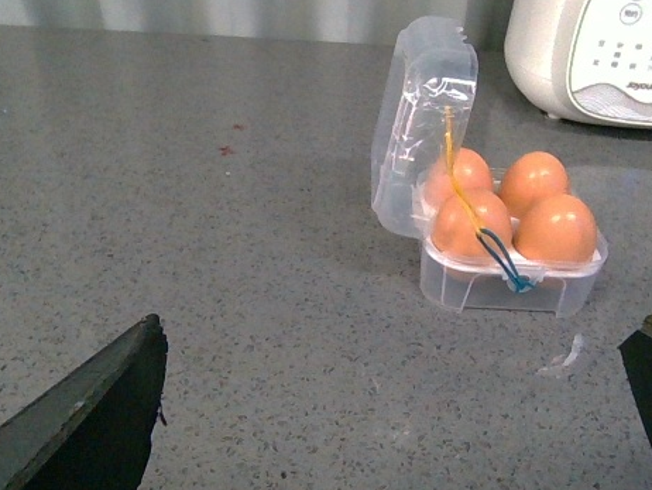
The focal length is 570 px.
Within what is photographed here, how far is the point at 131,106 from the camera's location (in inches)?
21.21

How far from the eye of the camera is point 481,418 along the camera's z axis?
0.252 meters

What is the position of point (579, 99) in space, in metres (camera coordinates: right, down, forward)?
(0.225, -0.129, 0.485)

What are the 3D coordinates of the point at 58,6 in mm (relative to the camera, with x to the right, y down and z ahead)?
(-354, -316, 738)

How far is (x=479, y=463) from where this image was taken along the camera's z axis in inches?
9.19

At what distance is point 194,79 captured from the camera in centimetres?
61.1

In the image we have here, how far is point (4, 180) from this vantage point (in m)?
0.414

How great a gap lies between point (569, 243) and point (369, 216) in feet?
0.461

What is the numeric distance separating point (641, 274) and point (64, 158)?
1.387ft

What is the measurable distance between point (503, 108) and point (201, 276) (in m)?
0.387

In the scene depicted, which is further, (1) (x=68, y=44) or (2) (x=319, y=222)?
(1) (x=68, y=44)

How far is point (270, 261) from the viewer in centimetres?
34.1

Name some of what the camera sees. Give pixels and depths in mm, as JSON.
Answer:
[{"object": "box", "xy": [470, 290], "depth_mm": 300}]

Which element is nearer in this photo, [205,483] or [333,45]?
[205,483]

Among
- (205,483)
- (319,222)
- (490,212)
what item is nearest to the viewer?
(205,483)

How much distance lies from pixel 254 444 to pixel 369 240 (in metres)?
0.161

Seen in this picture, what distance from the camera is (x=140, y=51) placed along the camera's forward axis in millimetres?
695

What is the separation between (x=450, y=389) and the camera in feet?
0.869
